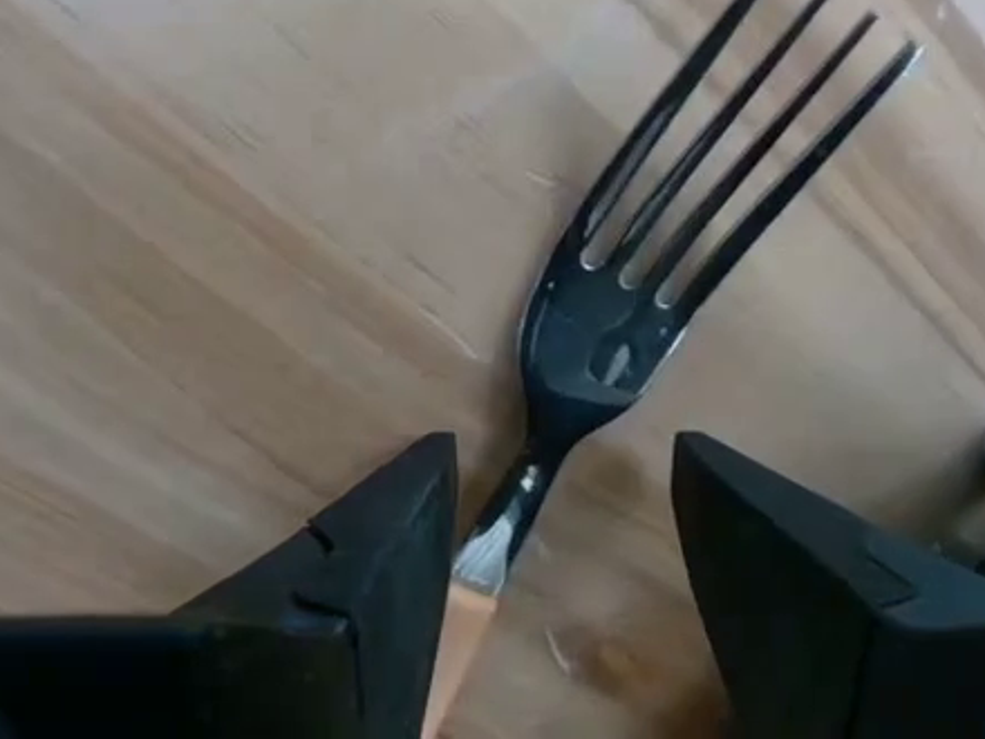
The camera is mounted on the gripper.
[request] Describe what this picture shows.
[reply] A fork with a dark head and a tan handle lies on a light wooden surface, between two black gripper fingers.
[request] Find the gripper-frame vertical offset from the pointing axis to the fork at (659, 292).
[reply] up by 1.0 inches
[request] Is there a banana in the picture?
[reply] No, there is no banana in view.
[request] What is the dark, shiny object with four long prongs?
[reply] It is a fork.
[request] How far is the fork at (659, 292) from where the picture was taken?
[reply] roughly 4.0 inches
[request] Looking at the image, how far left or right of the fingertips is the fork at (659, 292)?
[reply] right by 0.5 inches
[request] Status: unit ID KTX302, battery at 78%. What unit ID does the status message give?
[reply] The unit ID is KTX302.
